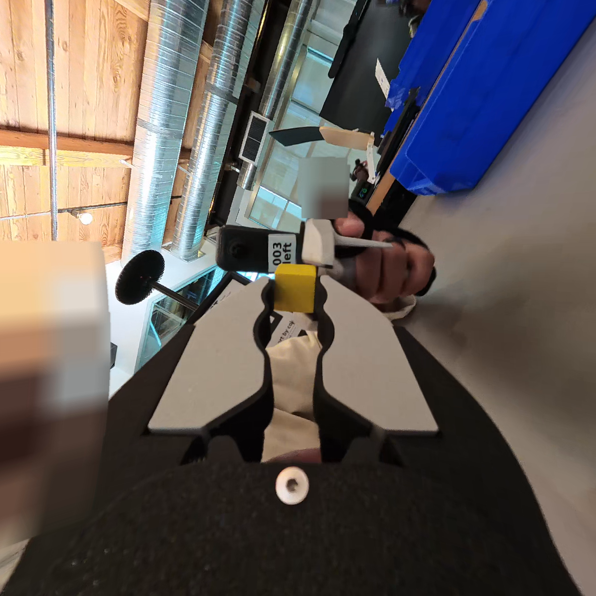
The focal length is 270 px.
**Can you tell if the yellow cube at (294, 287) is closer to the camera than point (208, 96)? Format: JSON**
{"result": true}

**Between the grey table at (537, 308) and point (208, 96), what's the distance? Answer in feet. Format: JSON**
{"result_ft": 12.3}

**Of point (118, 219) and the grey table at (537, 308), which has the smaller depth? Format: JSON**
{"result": "grey table at (537, 308)"}

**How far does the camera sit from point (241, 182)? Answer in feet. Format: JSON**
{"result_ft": 15.1}

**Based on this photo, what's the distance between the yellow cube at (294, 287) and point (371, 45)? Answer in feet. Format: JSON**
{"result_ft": 14.0}

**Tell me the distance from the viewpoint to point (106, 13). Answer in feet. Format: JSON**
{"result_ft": 7.3}

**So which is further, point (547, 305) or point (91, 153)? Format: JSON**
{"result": "point (91, 153)"}

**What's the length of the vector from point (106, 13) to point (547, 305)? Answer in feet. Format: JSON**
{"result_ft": 11.8}

